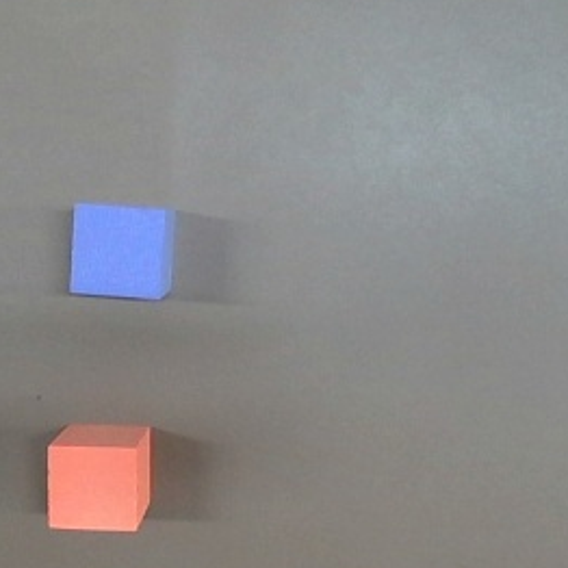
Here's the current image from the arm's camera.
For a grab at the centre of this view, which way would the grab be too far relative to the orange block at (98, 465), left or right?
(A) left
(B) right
B
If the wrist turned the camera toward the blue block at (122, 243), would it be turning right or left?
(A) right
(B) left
B
